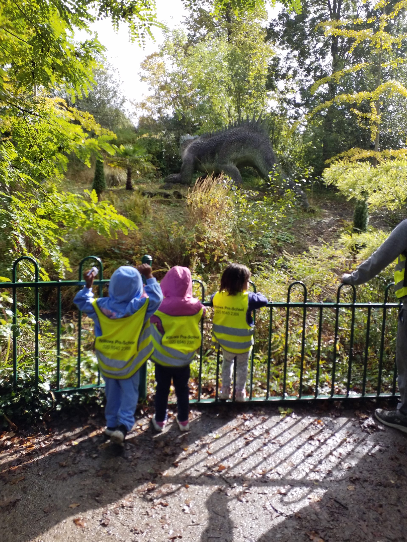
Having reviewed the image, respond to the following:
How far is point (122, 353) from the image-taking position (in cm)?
276

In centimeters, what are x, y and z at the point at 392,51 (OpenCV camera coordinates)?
(501, -583, 1037)

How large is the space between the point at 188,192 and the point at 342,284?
615cm

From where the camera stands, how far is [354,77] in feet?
54.9

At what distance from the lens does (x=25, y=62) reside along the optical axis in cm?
335

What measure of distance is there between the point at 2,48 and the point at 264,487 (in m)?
3.62

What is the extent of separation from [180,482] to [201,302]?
4.33ft

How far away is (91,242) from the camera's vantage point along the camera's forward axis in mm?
7441

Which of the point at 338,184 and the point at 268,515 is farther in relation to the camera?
the point at 338,184

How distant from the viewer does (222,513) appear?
233 centimetres

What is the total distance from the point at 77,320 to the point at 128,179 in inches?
313

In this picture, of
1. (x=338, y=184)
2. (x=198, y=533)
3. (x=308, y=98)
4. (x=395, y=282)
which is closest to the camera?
(x=198, y=533)

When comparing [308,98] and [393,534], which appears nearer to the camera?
[393,534]

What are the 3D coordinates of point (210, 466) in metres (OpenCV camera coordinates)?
(0.05, 1.39, 2.77)

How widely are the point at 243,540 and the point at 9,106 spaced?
3.53 m

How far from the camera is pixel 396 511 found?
2.42m

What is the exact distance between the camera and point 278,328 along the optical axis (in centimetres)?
512

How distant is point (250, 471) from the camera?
2.75 meters

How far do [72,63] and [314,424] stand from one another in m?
3.80

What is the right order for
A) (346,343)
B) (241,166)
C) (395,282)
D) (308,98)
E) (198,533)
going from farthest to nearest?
1. (308,98)
2. (241,166)
3. (346,343)
4. (395,282)
5. (198,533)

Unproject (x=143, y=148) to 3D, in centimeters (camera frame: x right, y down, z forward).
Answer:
(-204, -415, 1322)

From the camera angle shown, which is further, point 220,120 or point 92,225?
point 220,120

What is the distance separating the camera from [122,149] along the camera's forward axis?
367 cm
